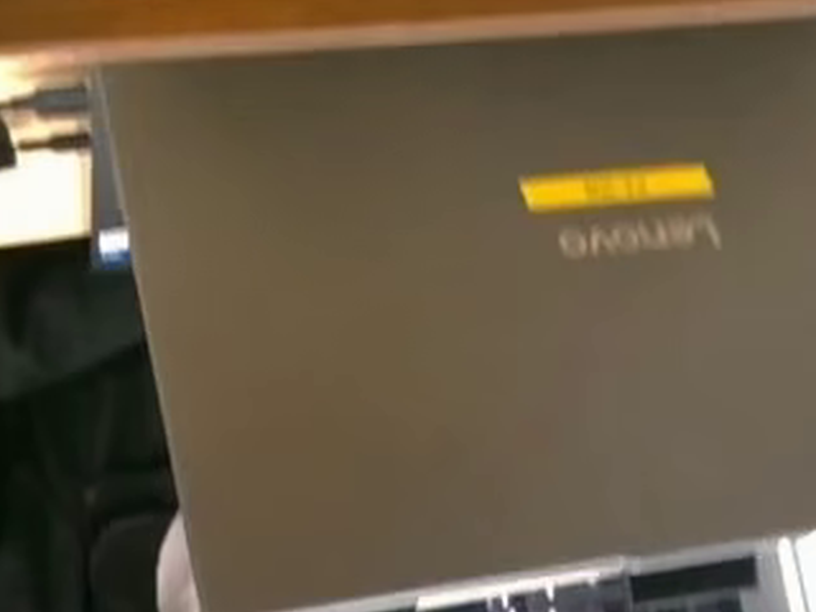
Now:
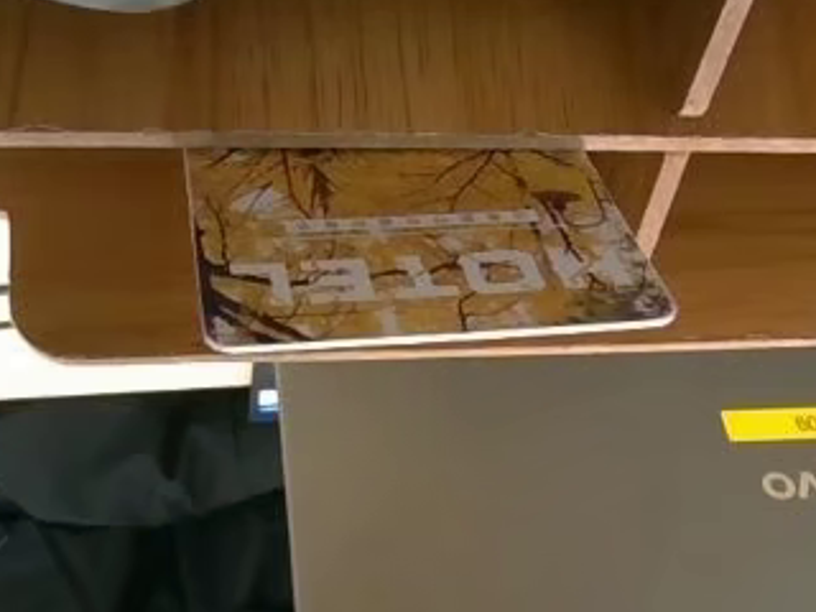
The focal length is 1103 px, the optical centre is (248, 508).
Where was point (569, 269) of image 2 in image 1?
out of view
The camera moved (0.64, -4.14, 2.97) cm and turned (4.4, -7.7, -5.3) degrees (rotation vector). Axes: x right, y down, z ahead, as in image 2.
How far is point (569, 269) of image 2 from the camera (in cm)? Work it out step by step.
Match in image 1: out of view, so can't triangulate
Estimated depth ≈ 12.7 cm
